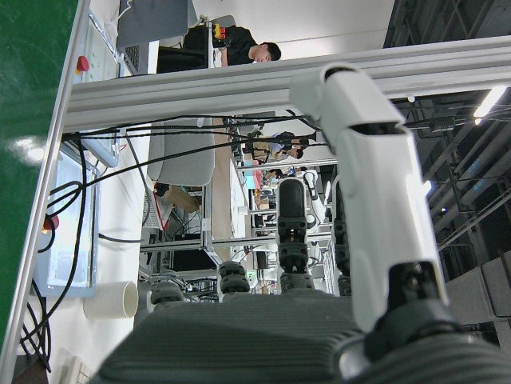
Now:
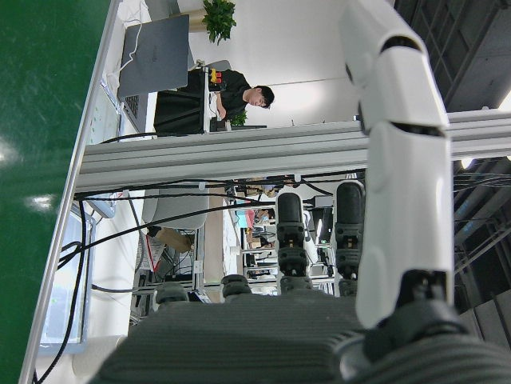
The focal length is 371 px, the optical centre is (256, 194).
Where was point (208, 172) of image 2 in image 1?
[207, 107]
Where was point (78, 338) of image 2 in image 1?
[88, 282]
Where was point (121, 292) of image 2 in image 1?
[129, 242]
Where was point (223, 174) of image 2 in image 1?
[222, 109]
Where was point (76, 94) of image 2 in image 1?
[63, 14]
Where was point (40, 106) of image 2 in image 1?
[23, 20]
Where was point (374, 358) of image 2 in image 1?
on the gripper
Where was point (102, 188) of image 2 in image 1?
[100, 126]
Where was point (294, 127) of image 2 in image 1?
[294, 59]
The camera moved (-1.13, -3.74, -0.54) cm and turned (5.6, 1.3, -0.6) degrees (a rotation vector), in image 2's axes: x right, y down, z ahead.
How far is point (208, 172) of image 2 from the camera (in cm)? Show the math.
Same point in image 1: (207, 107)
Lens distortion: small
Without the rotation = (207, 107) rotated by (-5.6, -1.3, 0.6) degrees = (200, 144)
Disparity in y = 144 − 172 = -28 px
Pixels from centre = 144 − 194 = -50 px
Depth = (focal length × move down − pixels from centre × move ahead) ÷ disparity = (371 × (-3.74) − (-50) × (-0.54)) ÷ (-28) = (-1387.54 − 27) ÷ (-28) = -1414.54 ÷ (-28) = 50.5 cm
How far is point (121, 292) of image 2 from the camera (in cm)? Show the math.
Same point in image 1: (129, 242)
Lens distortion: small
Without the rotation = (129, 242) rotated by (-5.6, -1.3, 0.6) degrees = (116, 279)
Disparity in y = 279 − 292 = -13 px
Pixels from centre = 279 − 194 = 85 px
Depth = (focal length × move down − pixels from centre × move ahead) ÷ disparity = (371 × (-3.74) − 85 × (-0.54)) ÷ (-13) = (-1387.54 − (-45.9)) ÷ (-13) = -1341.64 ÷ (-13) = 103.2 cm
